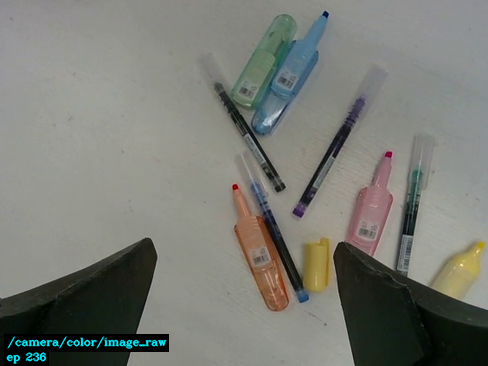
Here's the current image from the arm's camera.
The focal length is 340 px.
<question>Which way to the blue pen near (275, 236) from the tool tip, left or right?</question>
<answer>Right</answer>
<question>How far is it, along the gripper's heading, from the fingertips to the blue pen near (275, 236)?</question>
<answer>8.9 cm</answer>
